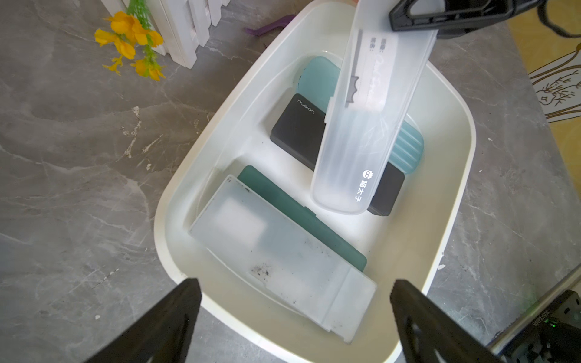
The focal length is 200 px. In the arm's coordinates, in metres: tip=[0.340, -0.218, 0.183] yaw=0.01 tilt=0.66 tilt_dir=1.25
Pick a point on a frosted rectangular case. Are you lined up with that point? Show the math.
Frosted rectangular case: at (263, 246)
Where the gripper would land if it went straight down: (263, 245)
Gap right in the image ≈ 0.000 m
Gap up in the image ≈ -0.001 m
Image right, in the arm's axes = (cos(yaw), sin(yaw)) = (cos(0.01), sin(0.01)) = (1.000, 0.010)
Image up, in the arm's axes = (-sin(yaw), cos(yaw)) = (-0.010, 1.000)
Move = gap right × image right + gap up × image up = 0.000 × (1.000, 0.010) + (-0.001) × (-0.010, 1.000) = (0.000, -0.001) m
Target = tip + move = (0.340, -0.218) + (0.000, -0.001) = (0.340, -0.219) m
Length of the move = √(0.000² + (-0.001)²) = 0.001 m
Lined up (within 0.02 m)? 0.001 < 0.02, so yes
